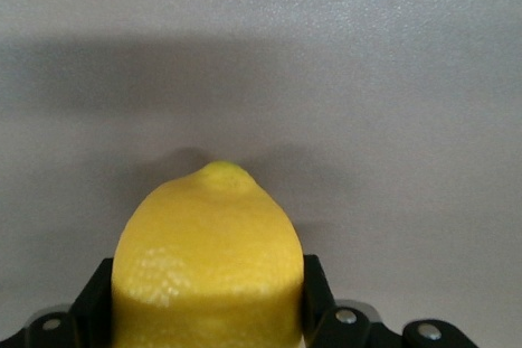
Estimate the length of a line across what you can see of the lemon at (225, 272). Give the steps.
Physical size ≈ 5.7 cm
Endpoints: (113, 272), (302, 272)
Size in the image = 302 − 113 = 189 px
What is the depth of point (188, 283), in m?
0.12
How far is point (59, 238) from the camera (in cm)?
17.8
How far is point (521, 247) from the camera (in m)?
0.18
